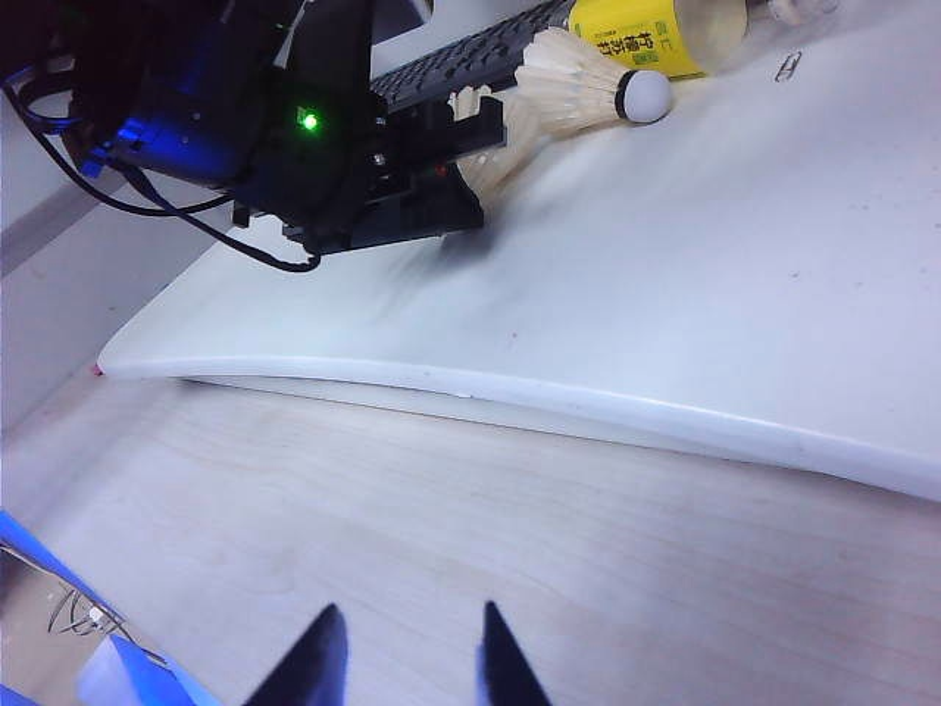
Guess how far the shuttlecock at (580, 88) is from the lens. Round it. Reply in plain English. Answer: Seen from the camera, the shuttlecock at (580, 88) lies at a depth of 0.38 meters.
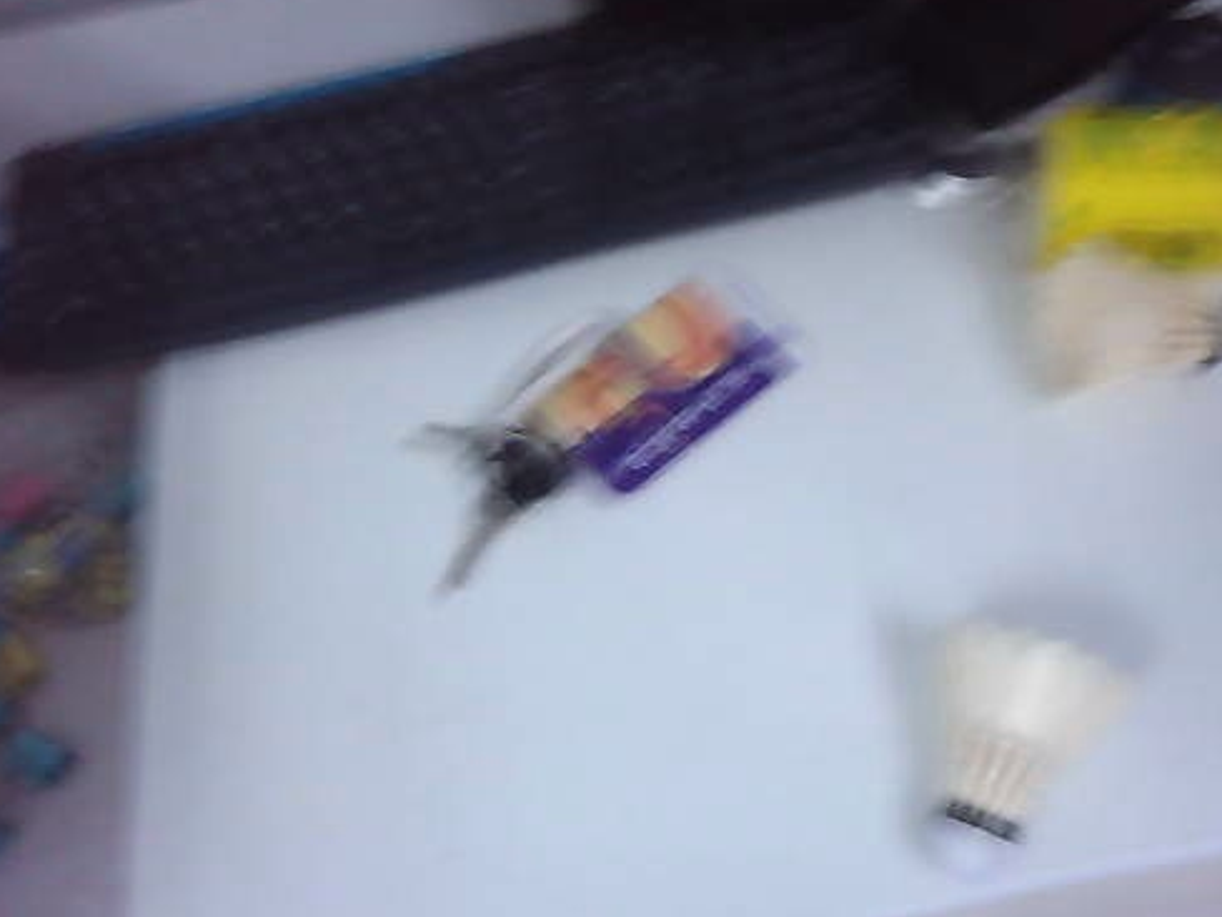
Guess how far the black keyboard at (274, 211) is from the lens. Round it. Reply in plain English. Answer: Seen from the camera, the black keyboard at (274, 211) lies at a depth of 0.54 meters.
